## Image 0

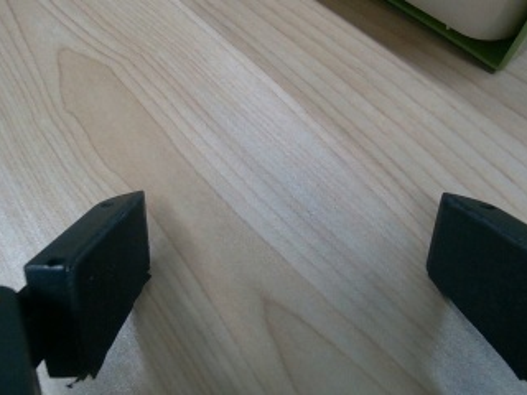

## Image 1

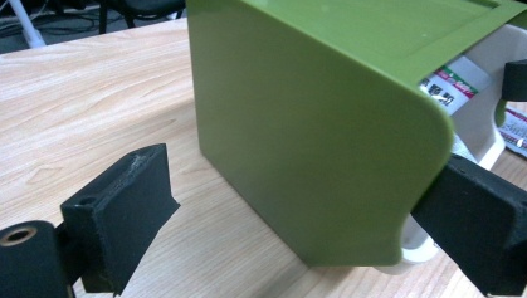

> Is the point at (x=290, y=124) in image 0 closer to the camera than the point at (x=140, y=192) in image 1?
no
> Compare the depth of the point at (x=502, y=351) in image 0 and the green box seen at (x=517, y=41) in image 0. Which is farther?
the green box seen at (x=517, y=41) in image 0
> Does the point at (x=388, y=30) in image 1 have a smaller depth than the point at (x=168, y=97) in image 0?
yes
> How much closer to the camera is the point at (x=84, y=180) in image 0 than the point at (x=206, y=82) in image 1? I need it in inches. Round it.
2in
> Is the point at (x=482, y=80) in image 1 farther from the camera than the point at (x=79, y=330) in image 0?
yes
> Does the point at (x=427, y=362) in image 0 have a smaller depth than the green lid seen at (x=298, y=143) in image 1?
yes
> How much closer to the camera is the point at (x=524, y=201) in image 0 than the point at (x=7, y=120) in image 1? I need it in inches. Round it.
4in
